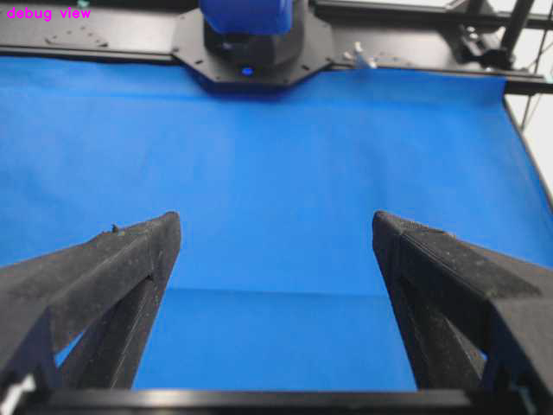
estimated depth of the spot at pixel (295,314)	17.9 inches
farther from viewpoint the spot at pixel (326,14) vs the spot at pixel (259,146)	The spot at pixel (326,14)
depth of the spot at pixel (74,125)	23.2 inches
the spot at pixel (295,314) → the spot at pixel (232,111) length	10.4 inches
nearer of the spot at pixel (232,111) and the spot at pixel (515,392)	The spot at pixel (515,392)
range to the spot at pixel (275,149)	23.2 inches
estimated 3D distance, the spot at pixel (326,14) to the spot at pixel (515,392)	30.3 inches
